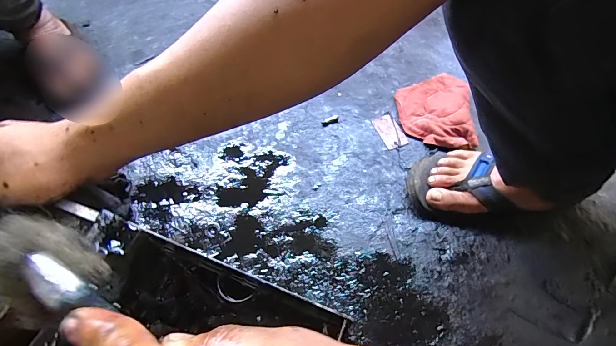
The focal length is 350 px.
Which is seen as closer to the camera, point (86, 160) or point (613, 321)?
point (86, 160)

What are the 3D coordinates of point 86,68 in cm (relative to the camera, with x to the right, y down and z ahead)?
(-43.8, -20.7, 68.4)

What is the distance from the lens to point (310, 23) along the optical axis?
207mm

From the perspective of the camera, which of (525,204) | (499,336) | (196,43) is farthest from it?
(525,204)

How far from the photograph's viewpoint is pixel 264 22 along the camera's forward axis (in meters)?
0.208

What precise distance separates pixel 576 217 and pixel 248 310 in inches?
19.16

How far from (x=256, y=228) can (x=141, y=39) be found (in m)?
0.518

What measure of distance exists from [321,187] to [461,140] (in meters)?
0.250

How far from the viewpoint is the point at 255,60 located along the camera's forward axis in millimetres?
217

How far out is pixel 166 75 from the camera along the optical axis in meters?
0.225

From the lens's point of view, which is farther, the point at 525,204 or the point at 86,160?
the point at 525,204

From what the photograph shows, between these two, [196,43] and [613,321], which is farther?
[613,321]

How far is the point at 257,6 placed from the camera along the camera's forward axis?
208 millimetres

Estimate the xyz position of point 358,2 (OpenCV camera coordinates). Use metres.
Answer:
(0.029, -0.099, 0.201)

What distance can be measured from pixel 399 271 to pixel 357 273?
59mm

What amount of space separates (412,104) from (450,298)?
337mm

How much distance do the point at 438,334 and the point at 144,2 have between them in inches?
35.53

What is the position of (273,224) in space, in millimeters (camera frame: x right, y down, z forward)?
(-53, 77, 525)

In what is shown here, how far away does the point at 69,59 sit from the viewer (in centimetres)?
67.8

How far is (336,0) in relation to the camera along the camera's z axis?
0.202 meters

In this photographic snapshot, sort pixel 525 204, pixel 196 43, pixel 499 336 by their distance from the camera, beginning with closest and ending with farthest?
1. pixel 196 43
2. pixel 499 336
3. pixel 525 204

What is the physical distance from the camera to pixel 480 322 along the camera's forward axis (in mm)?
449

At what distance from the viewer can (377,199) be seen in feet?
1.796
